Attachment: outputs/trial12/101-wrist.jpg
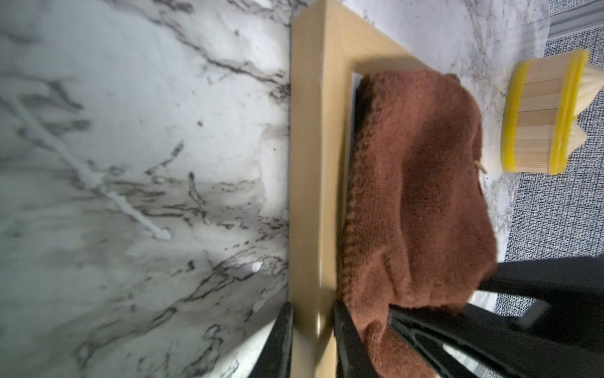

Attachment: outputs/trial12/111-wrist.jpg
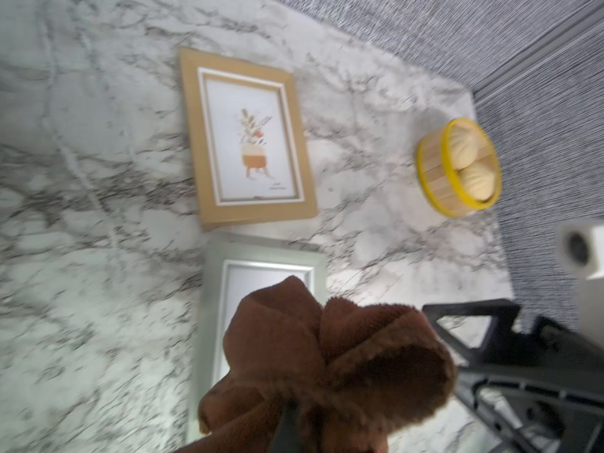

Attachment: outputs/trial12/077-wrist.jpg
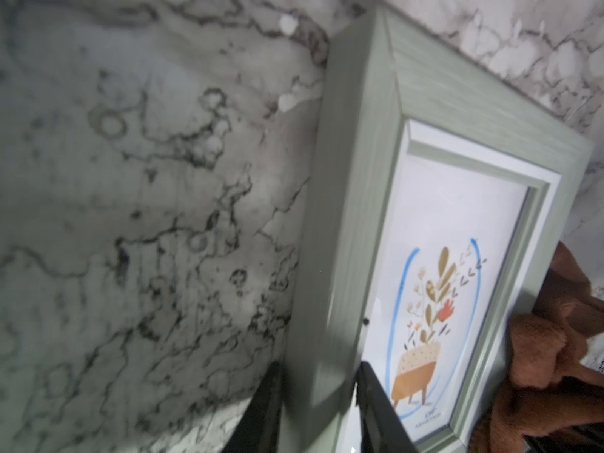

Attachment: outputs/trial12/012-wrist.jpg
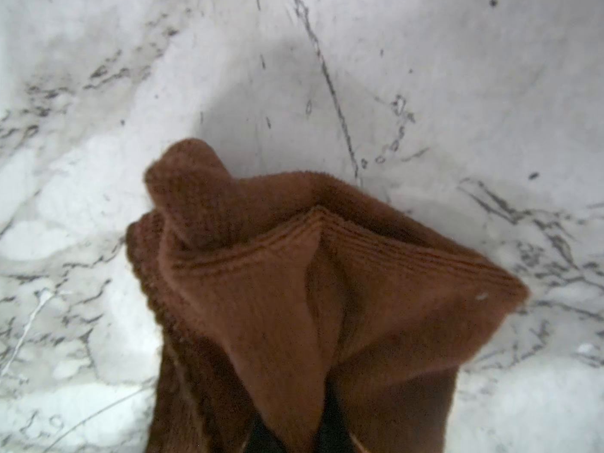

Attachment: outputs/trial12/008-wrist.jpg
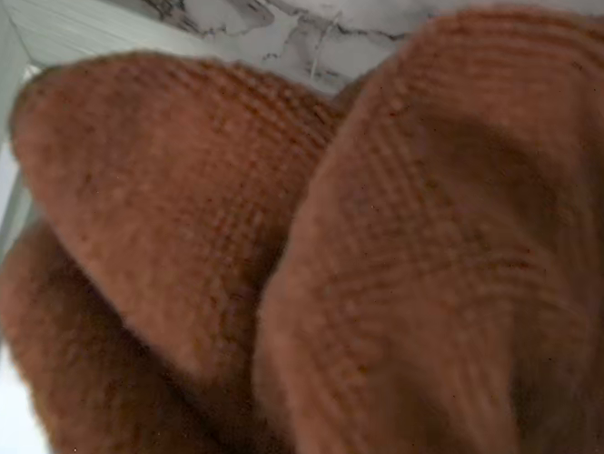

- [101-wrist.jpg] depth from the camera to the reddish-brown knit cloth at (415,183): 4 inches
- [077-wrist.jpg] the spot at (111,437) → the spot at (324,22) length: 5 inches
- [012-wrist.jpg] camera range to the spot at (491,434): 4 inches
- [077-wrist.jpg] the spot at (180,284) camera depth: 3 inches
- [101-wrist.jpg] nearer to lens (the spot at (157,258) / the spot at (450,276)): the spot at (157,258)
